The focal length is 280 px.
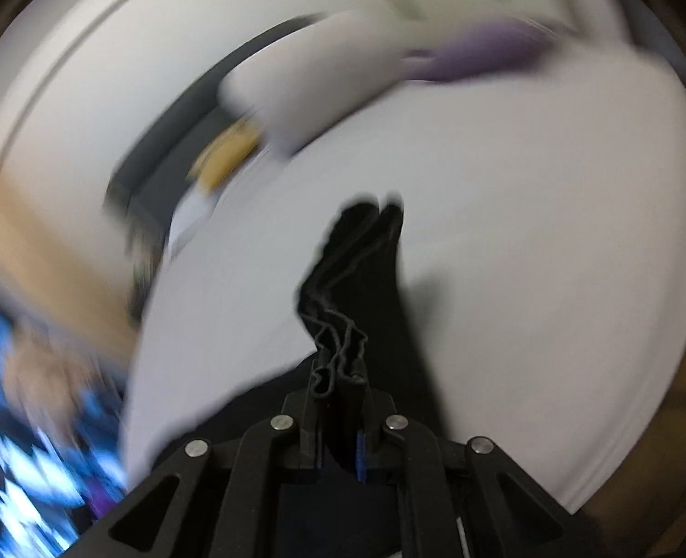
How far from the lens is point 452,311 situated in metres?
0.23

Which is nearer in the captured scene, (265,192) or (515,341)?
(515,341)

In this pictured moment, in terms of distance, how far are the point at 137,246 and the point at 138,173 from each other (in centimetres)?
55.2

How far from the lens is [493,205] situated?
27.4cm

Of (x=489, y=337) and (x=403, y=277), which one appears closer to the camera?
(x=489, y=337)

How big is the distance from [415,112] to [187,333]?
0.72 metres

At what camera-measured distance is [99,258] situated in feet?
5.12

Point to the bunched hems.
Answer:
[340, 344]

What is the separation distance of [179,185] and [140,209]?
0.32m

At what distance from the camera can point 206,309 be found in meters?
0.57

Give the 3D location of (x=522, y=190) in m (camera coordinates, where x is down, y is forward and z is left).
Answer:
(-0.101, 0.259, -0.198)

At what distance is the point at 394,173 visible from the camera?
43.8cm

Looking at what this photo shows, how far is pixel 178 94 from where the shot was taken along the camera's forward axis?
4.370 feet

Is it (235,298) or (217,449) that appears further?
(235,298)

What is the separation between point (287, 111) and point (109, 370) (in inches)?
66.03

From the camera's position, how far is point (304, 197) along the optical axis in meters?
0.60

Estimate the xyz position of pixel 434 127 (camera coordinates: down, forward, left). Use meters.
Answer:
(-0.286, 0.459, -0.171)

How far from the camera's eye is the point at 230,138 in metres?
1.25
